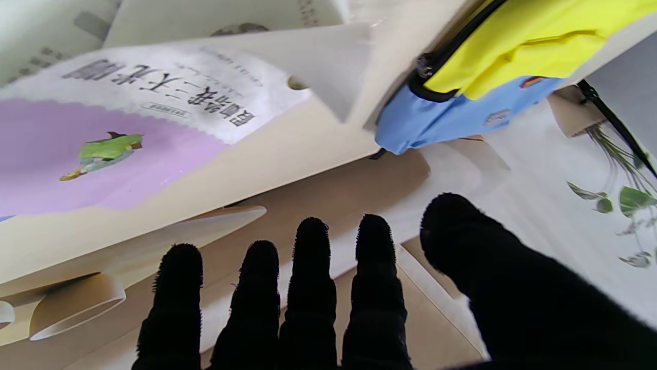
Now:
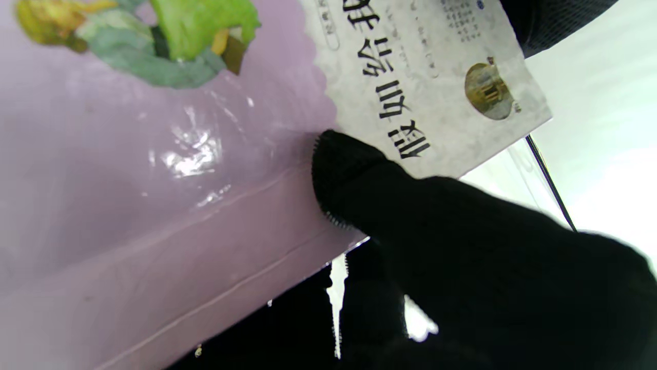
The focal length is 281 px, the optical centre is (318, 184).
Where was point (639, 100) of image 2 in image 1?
out of view
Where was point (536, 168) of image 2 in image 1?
out of view
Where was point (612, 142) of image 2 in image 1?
out of view
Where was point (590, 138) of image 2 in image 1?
out of view
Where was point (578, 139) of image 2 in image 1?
out of view
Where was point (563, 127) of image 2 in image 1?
out of view
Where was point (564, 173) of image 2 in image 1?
out of view
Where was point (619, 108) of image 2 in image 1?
out of view
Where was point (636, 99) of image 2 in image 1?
out of view
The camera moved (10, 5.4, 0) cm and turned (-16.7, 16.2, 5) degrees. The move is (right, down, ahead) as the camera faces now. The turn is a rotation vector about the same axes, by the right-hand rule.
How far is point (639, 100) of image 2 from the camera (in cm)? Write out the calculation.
In image 1: out of view, so can't triangulate
Depth ≈ 92.5 cm
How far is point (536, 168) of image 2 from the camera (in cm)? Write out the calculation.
In image 1: out of view, so can't triangulate
Depth ≈ 103.2 cm
